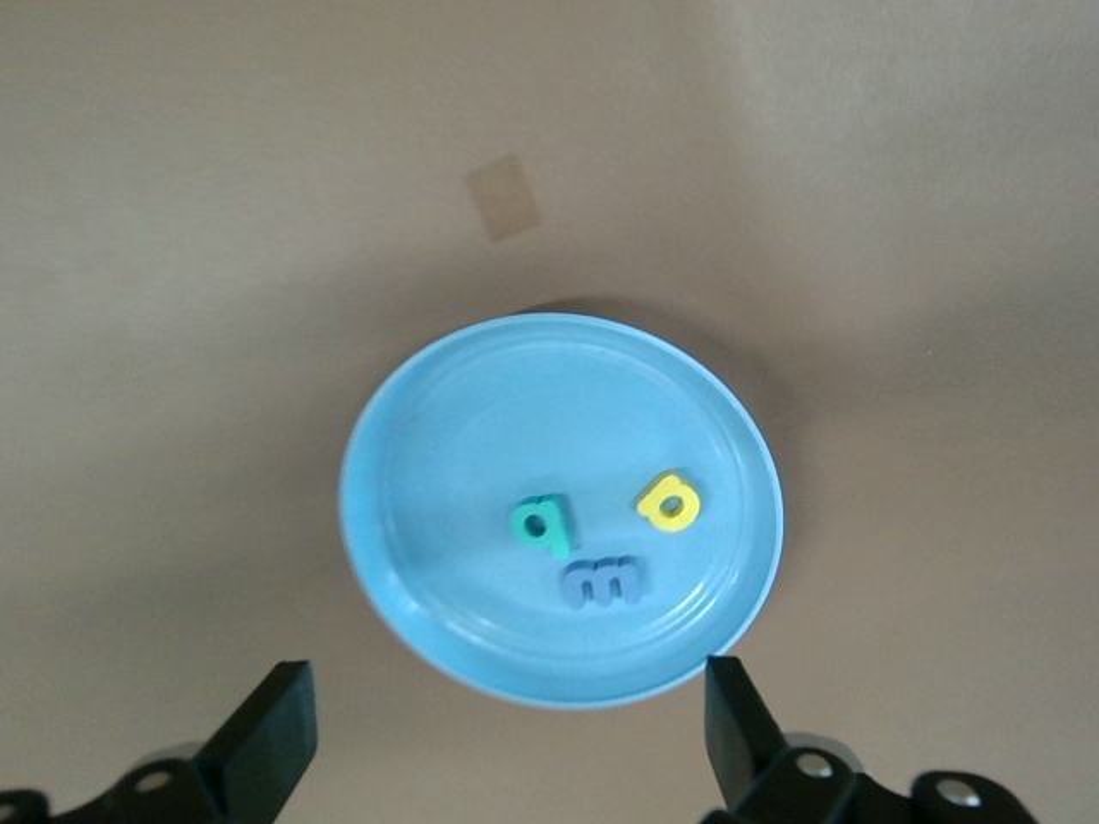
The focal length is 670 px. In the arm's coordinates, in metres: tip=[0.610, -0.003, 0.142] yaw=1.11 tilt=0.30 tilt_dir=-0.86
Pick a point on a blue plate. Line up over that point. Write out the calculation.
Blue plate: pixel (392, 517)
Spot straight below the gripper: (570, 441)
Error right in the image ≈ -0.085 m
Error up in the image ≈ -0.039 m
Image right, in the arm's axes = (cos(yaw), sin(yaw)) = (cos(1.11), sin(1.11)) = (0.445, 0.896)
Image up, in the arm's axes = (-sin(yaw), cos(yaw)) = (-0.896, 0.445)
Move = error right × image right + error up × image up = -0.085 × (0.445, 0.896) + (-0.039) × (-0.896, 0.445) = (-0.003, -0.094) m
Target = tip + move = (0.610, -0.003) + (-0.003, -0.094) = (0.607, -0.097) m
Length of the move = √((-0.003)² + (-0.094)²) = 0.094 m
Lined up already (within 0.02 m)? 0.094 ≥ 0.02, so no
